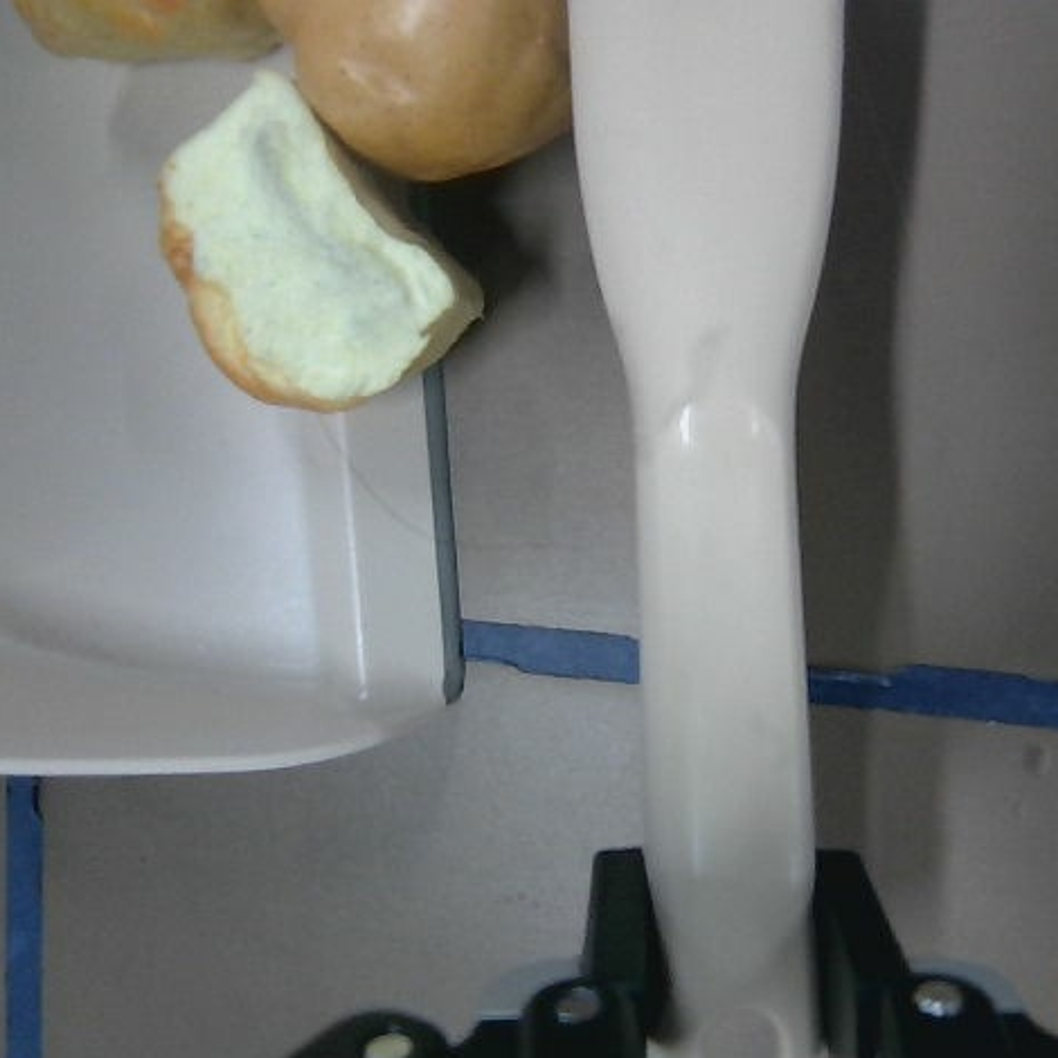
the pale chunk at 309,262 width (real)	6 centimetres.
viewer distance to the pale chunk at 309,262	19 centimetres.
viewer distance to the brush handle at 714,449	14 centimetres.
